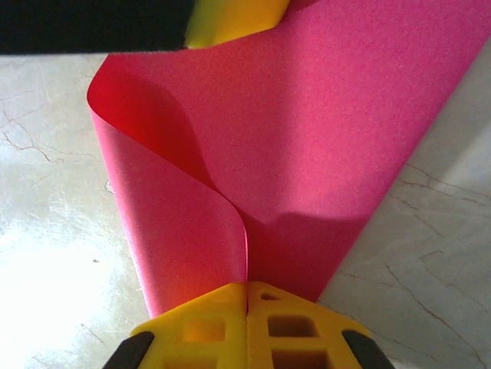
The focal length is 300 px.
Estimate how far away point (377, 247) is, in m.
0.08
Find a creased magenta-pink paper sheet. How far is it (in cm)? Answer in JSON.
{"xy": [255, 150], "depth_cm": 8.5}
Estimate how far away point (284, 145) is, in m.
0.08
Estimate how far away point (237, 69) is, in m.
0.08
